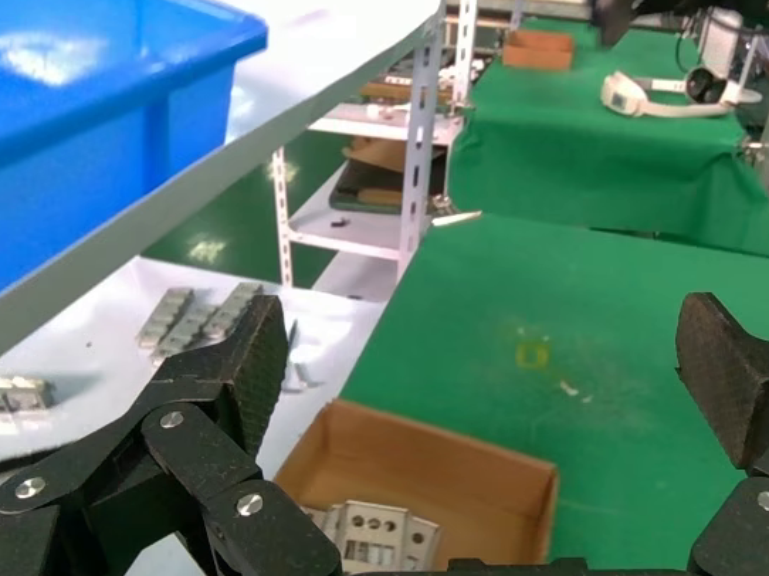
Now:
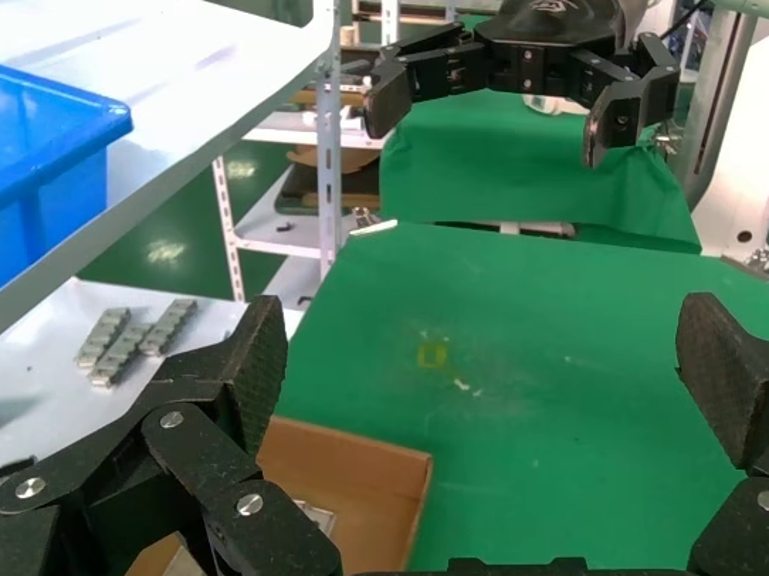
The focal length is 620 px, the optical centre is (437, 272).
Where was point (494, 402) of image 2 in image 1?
[606, 411]
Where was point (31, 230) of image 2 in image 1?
[155, 147]
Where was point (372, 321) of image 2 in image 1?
[463, 314]
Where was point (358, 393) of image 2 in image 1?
[453, 391]
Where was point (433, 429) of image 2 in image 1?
[541, 436]
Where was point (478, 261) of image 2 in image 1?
[572, 258]
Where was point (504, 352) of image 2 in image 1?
[611, 357]
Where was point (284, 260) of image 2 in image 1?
[333, 256]
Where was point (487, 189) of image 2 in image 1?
[560, 190]
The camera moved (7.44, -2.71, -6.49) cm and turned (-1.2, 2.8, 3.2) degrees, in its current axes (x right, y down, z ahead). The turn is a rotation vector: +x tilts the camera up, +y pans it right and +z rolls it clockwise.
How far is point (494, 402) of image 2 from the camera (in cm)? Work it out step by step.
Match in image 1: (606, 411)
Lens distortion: small
Corrected for the turn = (606, 411) rotated by (1.2, -2.8, -3.2) degrees = (580, 387)
Disparity in x = 580 − 494 = 86 px
Pixels from centre = 580 − 437 = 143 px
Depth = (focal length × move right − pixels from centre × move ahead) / disparity = (620 × 7.44 − 143 × (-6.49)) / 86 = (4612.8 − (-928.07)) / 86 = 5540.87 / 86 = 64.4 cm
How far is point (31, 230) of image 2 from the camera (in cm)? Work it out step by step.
Match in image 1: (155, 147)
Lens distortion: small
Corrected for the turn = (155, 147) rotated by (1.2, -2.8, -3.2) degrees = (109, 148)
Disparity in y = 148 − 230 = -82 px
Pixels from centre = 148 − 272 = -124 px
Depth = (focal length × move down − pixels from centre × move ahead) / disparity = (620 × (-2.71) − (-124) × (-6.49)) / (-82) = (-1680.2 − 804.76) / (-82) = -2484.96 / (-82) = 30.3 cm
